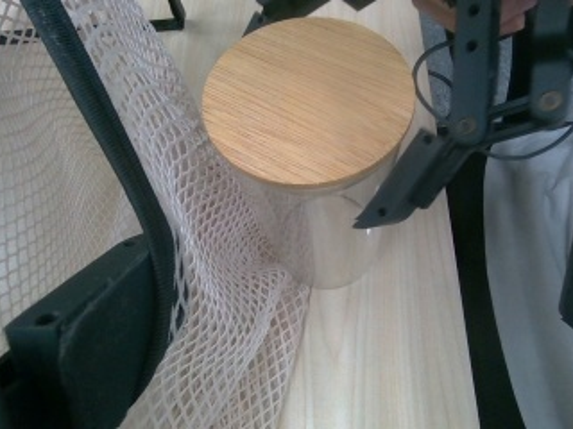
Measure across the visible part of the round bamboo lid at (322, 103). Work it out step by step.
Real size ≈ 6.6 cm
Edges: (203, 103), (412, 103)
Size in the image = 412 − 203 = 209 px
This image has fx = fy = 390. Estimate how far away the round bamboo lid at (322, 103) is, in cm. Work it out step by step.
Distance = focal length × real size ÷ size in the image = 390 × 6.6 ÷ 209 = 12.3 cm
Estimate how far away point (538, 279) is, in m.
0.258
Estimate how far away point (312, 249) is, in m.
0.177
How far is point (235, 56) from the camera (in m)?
0.132
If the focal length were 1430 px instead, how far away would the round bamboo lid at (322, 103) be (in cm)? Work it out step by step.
Distance = focal length × real size ÷ size in the image = 1430 × 6.6 ÷ 209 = 45.2 cm
